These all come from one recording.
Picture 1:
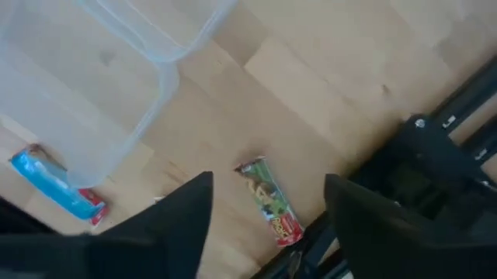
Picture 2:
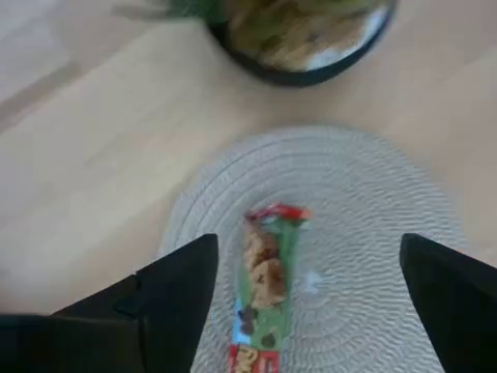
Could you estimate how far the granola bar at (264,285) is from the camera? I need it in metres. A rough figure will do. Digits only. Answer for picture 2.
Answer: 0.20
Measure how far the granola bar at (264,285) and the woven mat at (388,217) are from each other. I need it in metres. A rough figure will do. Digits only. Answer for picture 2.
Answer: 0.09
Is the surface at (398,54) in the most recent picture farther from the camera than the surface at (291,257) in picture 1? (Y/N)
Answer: N.
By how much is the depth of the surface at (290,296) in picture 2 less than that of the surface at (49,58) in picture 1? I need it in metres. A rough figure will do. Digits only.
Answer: 0.07
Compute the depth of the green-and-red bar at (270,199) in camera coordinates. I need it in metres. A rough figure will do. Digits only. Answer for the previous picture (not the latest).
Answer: 0.30
